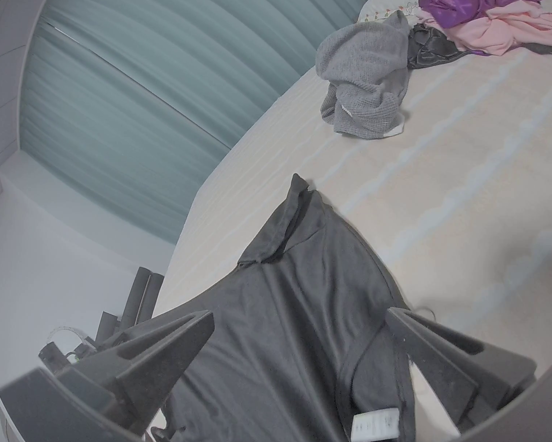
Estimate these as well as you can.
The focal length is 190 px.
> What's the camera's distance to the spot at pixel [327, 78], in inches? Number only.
9.8
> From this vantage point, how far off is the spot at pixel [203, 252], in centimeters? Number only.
53.7
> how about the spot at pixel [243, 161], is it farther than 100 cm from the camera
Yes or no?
no
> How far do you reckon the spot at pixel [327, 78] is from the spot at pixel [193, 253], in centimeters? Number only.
62.6
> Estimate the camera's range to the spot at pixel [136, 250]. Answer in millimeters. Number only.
2028
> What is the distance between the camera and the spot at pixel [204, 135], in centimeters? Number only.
140.8
